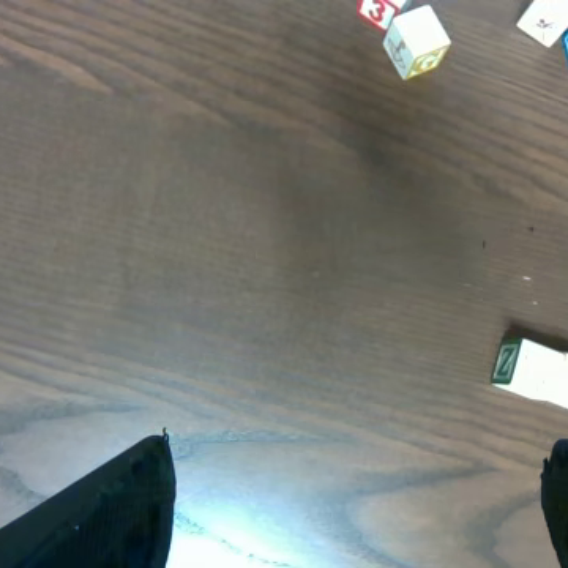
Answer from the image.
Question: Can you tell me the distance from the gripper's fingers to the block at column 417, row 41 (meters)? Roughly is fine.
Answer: 0.30

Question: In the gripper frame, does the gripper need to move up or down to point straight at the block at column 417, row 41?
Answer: up

